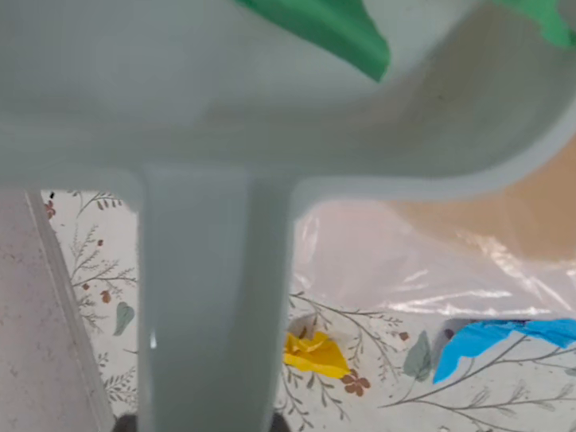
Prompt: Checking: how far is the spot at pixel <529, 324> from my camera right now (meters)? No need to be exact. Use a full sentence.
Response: From the viewpoint of this photo, the spot at pixel <529, 324> is 0.37 m away.

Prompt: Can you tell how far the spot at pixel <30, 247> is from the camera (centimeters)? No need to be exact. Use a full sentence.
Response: Looking through the camera, the spot at pixel <30, 247> is about 53 cm away.

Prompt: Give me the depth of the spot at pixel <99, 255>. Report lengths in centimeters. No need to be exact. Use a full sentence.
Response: Measured from the camera, the spot at pixel <99, 255> is 49 cm away.

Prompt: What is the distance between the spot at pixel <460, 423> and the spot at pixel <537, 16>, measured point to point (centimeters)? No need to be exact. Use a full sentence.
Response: The real-world distance between the spot at pixel <460, 423> and the spot at pixel <537, 16> is approximately 36 cm.

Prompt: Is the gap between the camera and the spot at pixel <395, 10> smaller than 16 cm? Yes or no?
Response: Yes

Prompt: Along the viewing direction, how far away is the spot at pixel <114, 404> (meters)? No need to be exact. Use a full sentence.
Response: Seen from the camera, the spot at pixel <114, 404> lies at a depth of 0.51 m.

